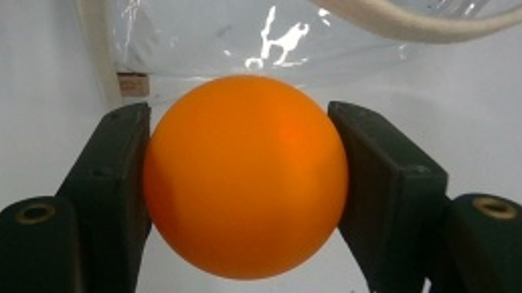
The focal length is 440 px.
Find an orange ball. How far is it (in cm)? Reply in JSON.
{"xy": [245, 166], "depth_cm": 8.4}
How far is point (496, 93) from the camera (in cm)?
29.2
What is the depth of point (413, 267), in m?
0.081
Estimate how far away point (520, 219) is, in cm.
6.9
